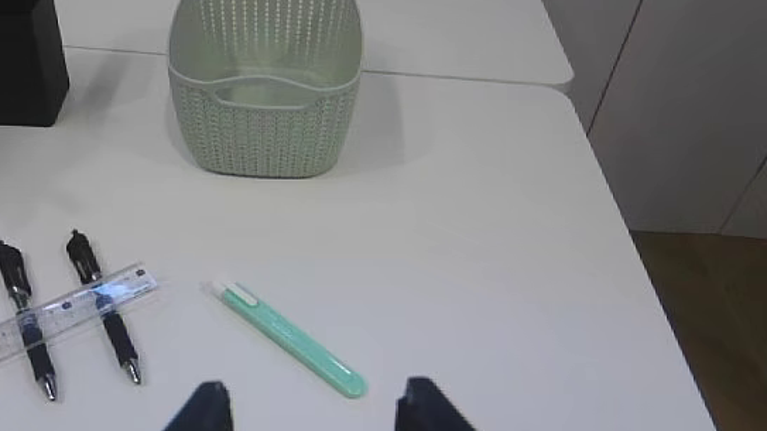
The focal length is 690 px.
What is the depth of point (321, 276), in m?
0.500
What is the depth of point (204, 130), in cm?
54.1
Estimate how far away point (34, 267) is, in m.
0.488
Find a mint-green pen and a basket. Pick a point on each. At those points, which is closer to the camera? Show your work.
Mint-green pen: at (232, 294), depth ≈ 46.6 cm
Basket: at (266, 62), depth ≈ 70.4 cm
Comparison: 46.6 < 70.4
Closer: mint-green pen
